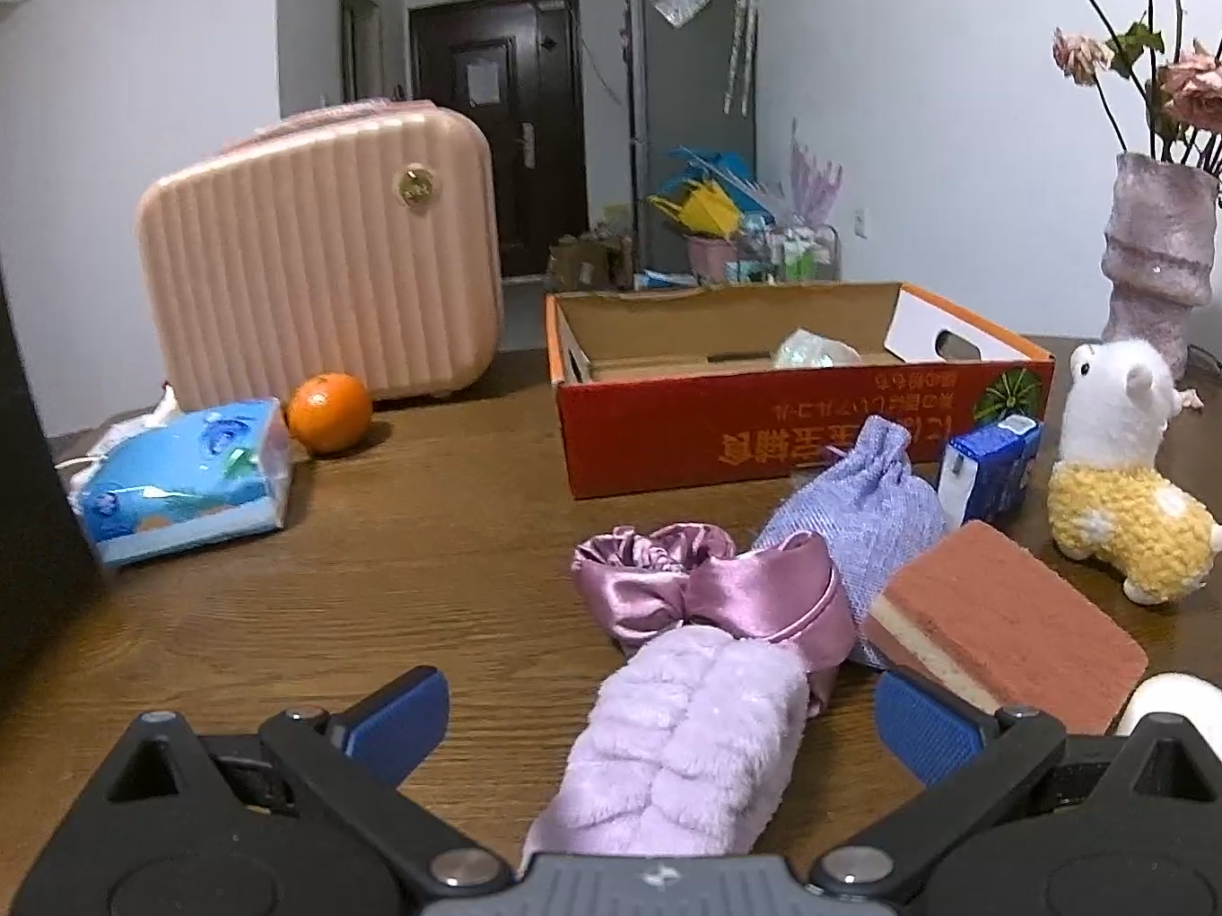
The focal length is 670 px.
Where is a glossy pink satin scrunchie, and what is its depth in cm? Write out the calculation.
Location: (655, 564)
Opposite edges: (579, 545), (855, 639)
Span in the image = √((855 − 579)² + (639 − 545)²) = 292 px
Physical span ≈ 11.8 cm
Distance from the camera = focal length × physical span ÷ span in the image = 670 × 11.8 ÷ 292 = 27.1 cm
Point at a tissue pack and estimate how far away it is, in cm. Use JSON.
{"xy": [201, 479], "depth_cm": 32.3}
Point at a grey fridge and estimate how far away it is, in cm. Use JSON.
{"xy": [675, 66], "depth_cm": 249.6}
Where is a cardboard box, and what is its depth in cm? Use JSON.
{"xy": [669, 394], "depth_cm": 35.3}
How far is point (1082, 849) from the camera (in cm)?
5.4
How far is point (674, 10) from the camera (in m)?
2.349
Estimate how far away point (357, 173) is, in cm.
41.1
